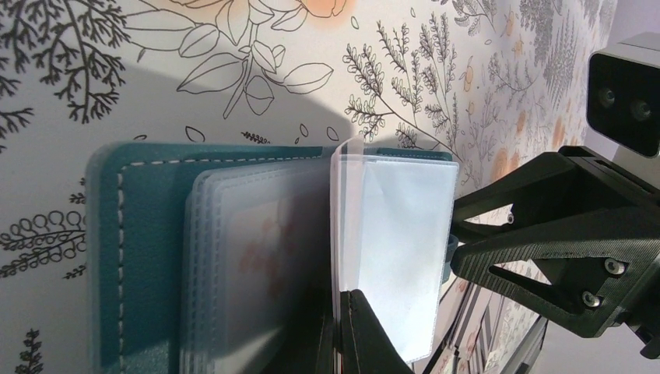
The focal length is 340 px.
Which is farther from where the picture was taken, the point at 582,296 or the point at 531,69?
the point at 531,69

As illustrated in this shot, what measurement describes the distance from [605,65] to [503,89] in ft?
0.279

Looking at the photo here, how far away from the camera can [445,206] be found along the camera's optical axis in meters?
0.150

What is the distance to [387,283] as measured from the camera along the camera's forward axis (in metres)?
0.139

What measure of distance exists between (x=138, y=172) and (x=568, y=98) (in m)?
0.504

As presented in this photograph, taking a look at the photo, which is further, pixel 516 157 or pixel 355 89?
pixel 516 157

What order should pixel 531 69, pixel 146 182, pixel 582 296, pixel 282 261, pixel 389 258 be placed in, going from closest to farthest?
pixel 146 182, pixel 282 261, pixel 389 258, pixel 582 296, pixel 531 69

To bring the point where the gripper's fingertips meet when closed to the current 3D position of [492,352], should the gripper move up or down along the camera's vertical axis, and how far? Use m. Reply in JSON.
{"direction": "down", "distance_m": 0.149}

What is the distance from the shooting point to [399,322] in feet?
0.483

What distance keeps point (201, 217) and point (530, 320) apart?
2.043ft

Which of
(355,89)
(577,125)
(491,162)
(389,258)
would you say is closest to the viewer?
(355,89)

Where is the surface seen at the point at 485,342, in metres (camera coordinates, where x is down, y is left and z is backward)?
(0.154, -0.152, -0.329)

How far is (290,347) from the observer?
0.061 metres

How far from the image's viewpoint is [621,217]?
0.142 meters

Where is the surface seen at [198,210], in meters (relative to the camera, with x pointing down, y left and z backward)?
(0.005, 0.028, -0.071)

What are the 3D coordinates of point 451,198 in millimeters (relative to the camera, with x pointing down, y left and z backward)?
(6, -54, -152)

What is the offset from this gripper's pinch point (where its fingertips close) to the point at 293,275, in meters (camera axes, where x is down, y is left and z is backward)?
(-0.008, 0.013, -0.003)

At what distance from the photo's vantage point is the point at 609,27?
1.865 feet

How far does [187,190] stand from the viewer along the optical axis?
70 millimetres

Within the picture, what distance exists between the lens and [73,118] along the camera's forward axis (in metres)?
0.061

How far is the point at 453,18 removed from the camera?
159 millimetres

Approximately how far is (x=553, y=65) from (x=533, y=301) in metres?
0.273

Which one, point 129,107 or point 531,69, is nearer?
point 129,107

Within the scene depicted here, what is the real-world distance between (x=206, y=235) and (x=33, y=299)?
0.104 feet

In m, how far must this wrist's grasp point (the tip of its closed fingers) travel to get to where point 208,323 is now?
0.036

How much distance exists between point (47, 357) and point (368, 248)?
0.095 metres

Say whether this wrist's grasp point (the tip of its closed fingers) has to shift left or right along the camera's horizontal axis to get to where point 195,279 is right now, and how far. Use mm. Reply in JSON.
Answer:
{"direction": "left", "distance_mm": 31}
